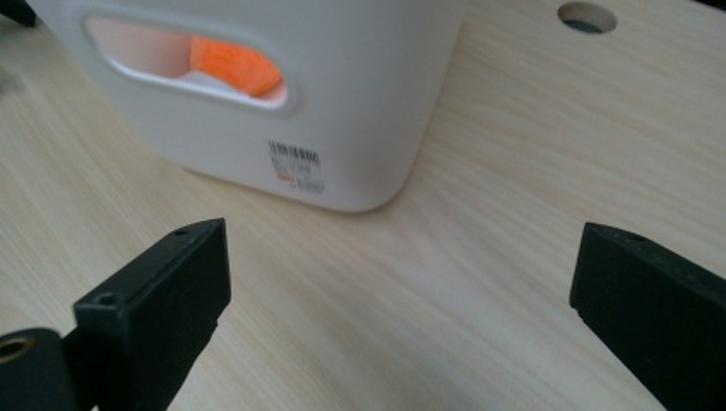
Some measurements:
Please report the distance between the lens and pixel [473, 387].
6.8 in, roughly.
What is the distance between the bin located at [360, 103] and pixel [473, 387], measured point to point?
About 5.5 in apart.
What depth would a depth sensor at the camera report for pixel [40, 322]?
Looks like 7.5 in.
Which is further into the scene, the bin located at [360, 103] or pixel [523, 341]?
Probably pixel [523, 341].
What is the distance between the camera and pixel [295, 256]?
I'd say 8.2 in.
Does pixel [83, 237] appear deeper in the image than pixel [463, 76]? True or false?
false
Looking at this photo, what's the depth of pixel [144, 31]?
I'd estimate 8.3 in.
